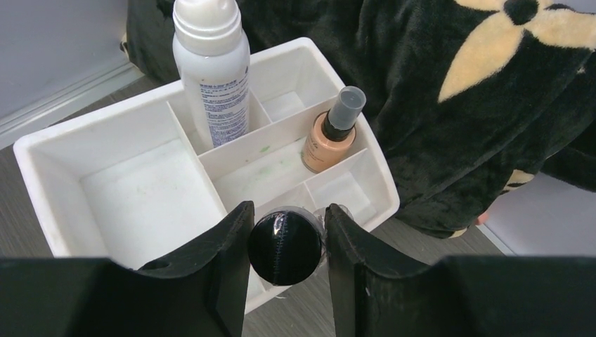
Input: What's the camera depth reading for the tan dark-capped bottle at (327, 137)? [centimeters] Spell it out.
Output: Twenty-four centimetres.
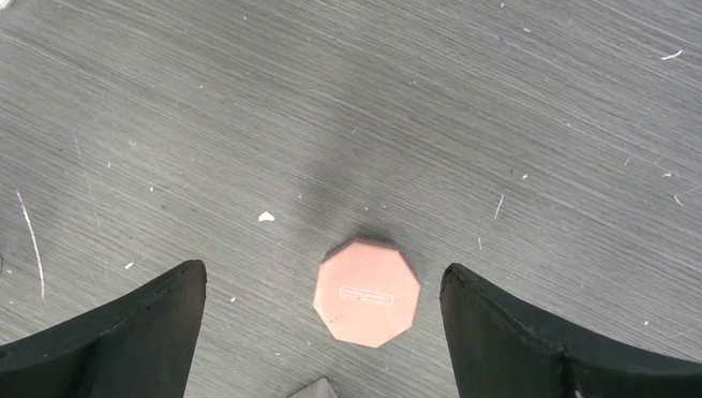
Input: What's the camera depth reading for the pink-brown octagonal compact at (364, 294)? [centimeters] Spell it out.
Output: Twenty-eight centimetres.
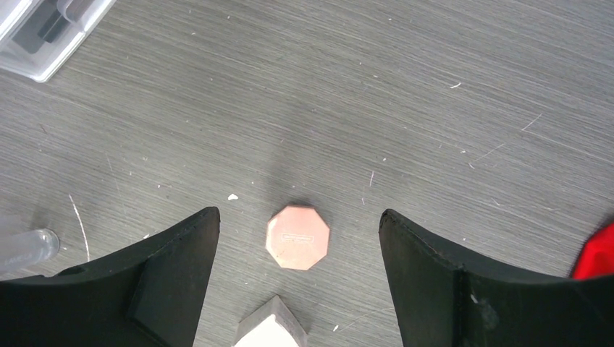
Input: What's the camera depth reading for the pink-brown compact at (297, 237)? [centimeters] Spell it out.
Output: Thirty-two centimetres.
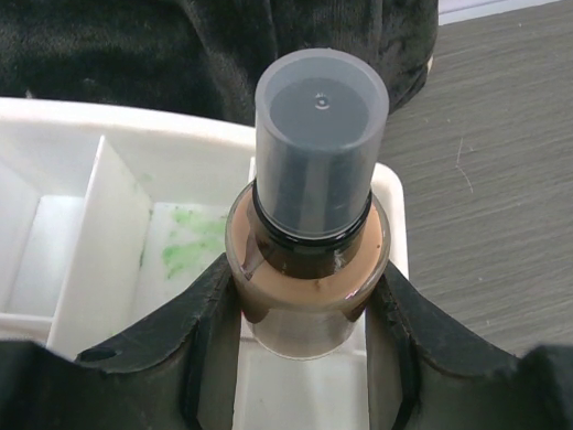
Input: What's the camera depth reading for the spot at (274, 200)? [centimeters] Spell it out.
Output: Eight centimetres.
